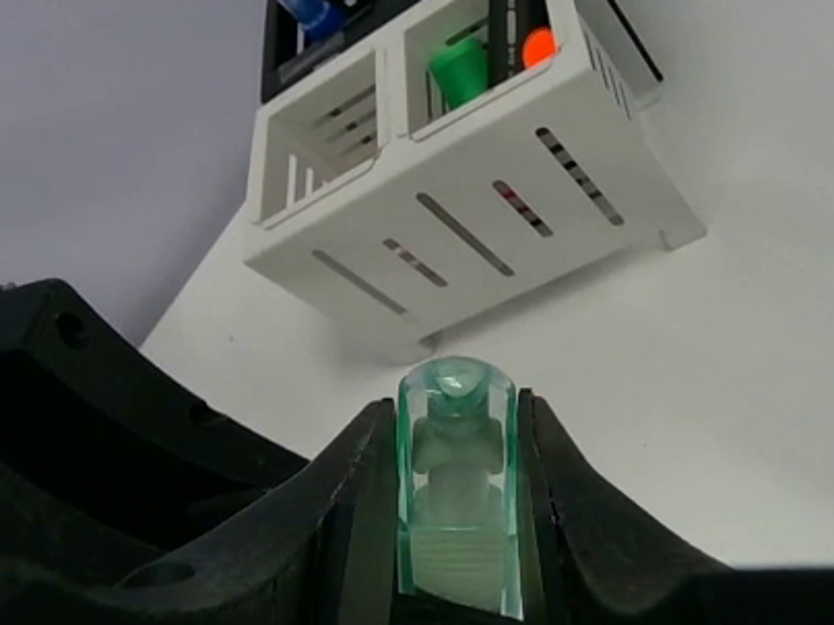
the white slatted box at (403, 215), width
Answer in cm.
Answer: 15 cm
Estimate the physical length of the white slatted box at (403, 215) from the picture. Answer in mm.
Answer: 230 mm
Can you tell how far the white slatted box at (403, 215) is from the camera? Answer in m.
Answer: 0.37 m
